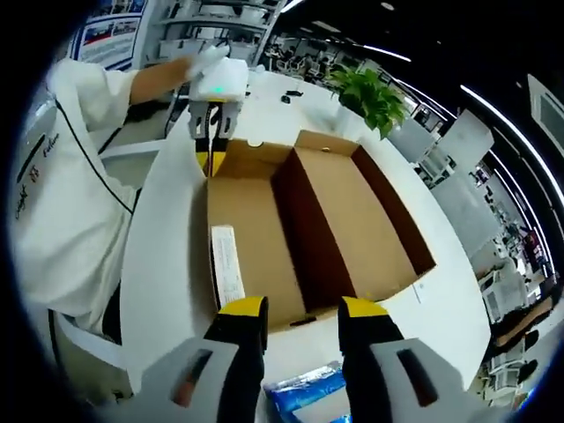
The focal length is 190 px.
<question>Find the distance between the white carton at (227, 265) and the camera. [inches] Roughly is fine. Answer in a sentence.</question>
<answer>The range from the camera to the white carton at (227, 265) is 7 inches.</answer>
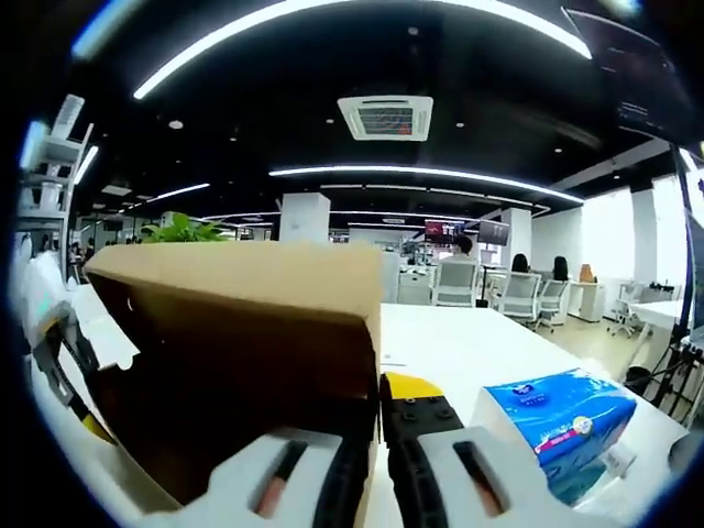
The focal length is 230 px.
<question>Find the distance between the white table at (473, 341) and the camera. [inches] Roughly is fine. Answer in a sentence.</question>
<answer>The range from the camera to the white table at (473, 341) is 23 inches.</answer>
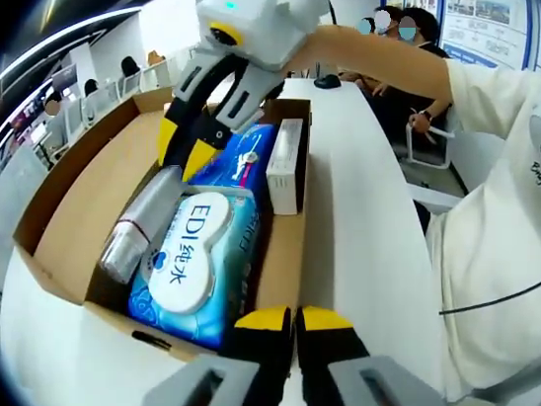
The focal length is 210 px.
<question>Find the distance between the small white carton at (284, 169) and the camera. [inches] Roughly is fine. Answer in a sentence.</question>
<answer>The range from the camera to the small white carton at (284, 169) is 8 inches.</answer>
